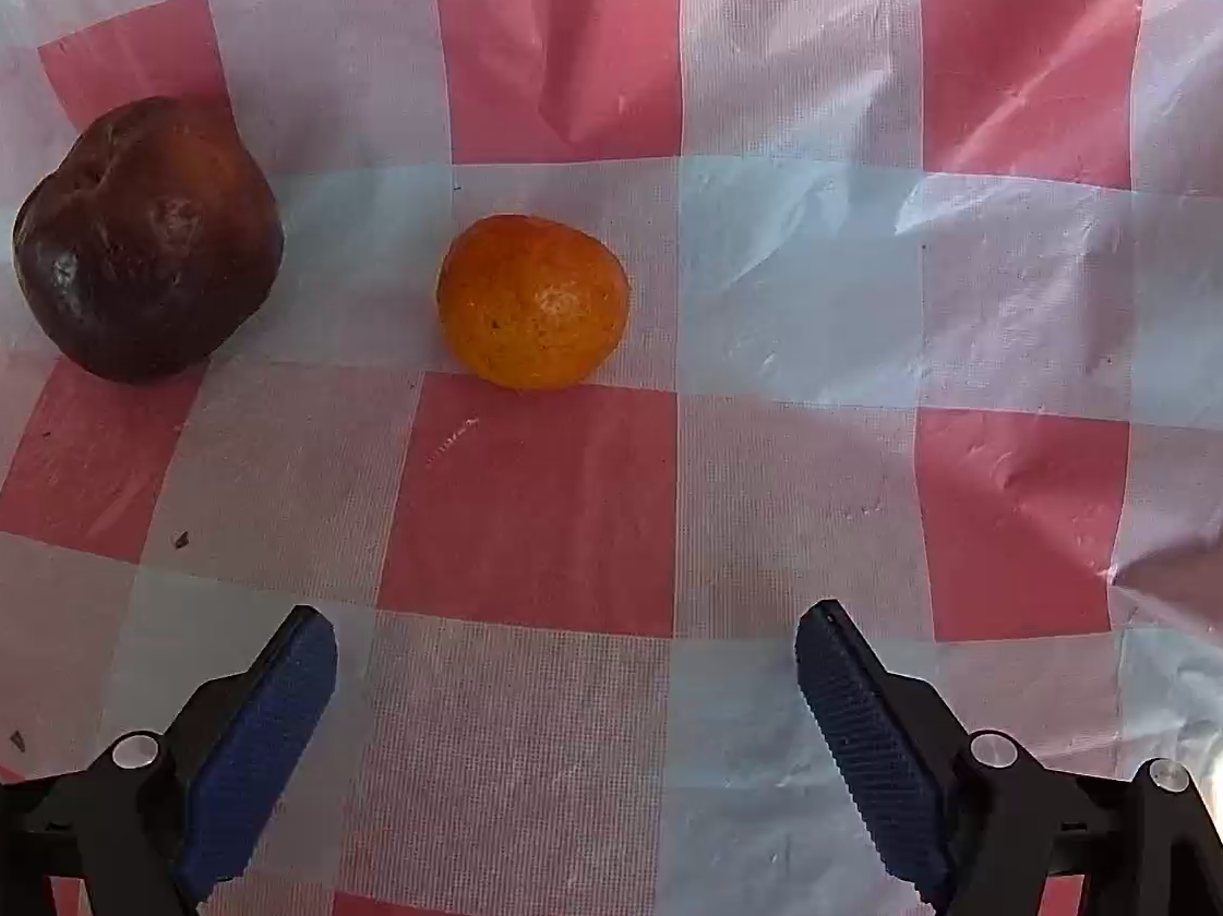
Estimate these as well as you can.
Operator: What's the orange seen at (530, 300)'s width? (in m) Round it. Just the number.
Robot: 0.04
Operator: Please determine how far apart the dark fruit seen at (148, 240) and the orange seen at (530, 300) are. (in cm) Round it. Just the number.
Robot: 8
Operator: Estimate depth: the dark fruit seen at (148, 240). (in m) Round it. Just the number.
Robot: 0.11
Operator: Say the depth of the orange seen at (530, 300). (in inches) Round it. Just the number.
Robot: 5
